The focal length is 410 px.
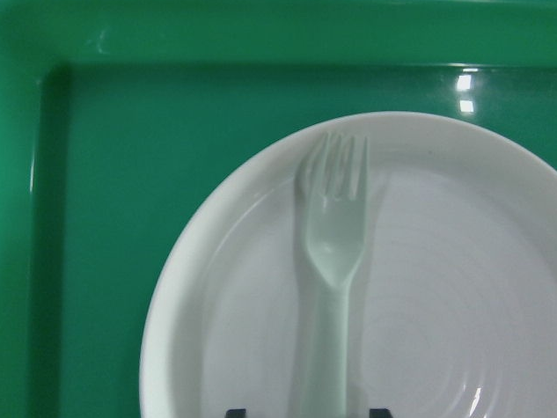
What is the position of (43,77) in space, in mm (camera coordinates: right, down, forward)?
(-95, -53, 165)

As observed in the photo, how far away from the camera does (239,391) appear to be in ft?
0.493

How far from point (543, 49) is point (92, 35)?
0.605 ft

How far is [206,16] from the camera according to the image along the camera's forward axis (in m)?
0.151

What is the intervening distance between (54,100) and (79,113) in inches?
0.46

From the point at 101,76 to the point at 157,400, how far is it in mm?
128

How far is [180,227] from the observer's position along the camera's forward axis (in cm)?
16.4

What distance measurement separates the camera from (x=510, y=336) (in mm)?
158

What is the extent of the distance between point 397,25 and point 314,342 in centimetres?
12.6

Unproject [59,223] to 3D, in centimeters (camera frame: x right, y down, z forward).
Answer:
(-8.6, 0.6, 16.1)

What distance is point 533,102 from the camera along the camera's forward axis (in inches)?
7.09

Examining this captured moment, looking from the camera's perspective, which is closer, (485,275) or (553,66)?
(485,275)

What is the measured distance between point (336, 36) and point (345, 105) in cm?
2.8

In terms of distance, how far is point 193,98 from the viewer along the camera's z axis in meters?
0.171

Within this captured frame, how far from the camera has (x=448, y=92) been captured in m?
0.178

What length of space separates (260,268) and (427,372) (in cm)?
7.4

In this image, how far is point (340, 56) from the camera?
172 mm

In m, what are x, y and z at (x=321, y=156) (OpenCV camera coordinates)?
(0.017, -0.020, 0.158)

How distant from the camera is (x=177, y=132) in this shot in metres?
0.169
